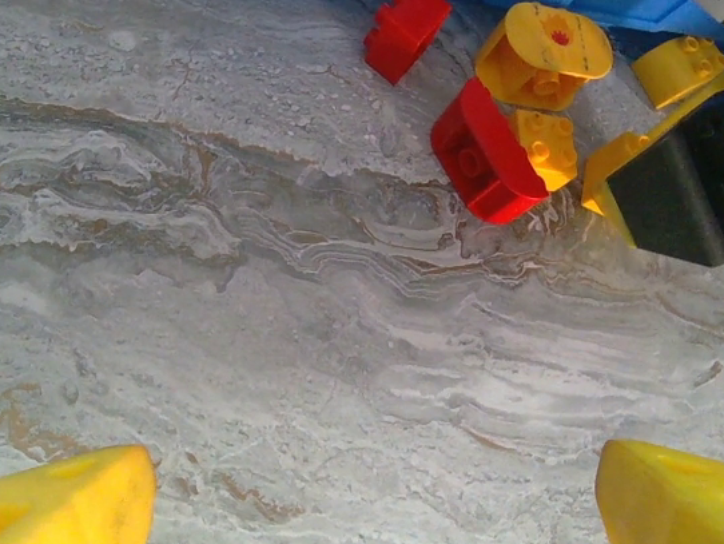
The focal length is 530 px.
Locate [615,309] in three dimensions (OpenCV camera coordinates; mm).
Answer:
(128, 19, 263)

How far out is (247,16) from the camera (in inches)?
9.64

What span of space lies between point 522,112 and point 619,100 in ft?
0.302

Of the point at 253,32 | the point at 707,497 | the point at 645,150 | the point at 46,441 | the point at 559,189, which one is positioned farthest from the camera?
the point at 559,189

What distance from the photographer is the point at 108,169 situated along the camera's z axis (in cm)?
20.6

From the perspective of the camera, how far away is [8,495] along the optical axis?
72 millimetres

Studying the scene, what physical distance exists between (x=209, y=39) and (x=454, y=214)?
138 millimetres

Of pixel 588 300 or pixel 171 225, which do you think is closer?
pixel 171 225

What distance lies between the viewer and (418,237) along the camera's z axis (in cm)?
24.0

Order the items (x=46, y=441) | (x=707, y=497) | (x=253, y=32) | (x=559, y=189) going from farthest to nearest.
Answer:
(x=559, y=189), (x=253, y=32), (x=46, y=441), (x=707, y=497)

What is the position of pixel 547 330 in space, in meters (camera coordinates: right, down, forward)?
(0.088, 0.028, 0.247)

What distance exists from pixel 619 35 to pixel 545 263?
0.561 feet

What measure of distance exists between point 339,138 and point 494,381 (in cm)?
13.0

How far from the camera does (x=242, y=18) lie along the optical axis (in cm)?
24.4

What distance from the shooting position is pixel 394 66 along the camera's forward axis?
250mm

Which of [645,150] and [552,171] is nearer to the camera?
[645,150]

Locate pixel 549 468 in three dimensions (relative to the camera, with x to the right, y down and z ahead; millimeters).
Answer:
(83, 87, 228)

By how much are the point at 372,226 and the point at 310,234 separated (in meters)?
0.028

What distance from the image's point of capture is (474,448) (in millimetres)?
220

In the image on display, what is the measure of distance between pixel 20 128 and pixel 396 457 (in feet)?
0.637

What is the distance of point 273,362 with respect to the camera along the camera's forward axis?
20.5cm

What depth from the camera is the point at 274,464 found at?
0.195 m

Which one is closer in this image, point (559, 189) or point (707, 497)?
point (707, 497)
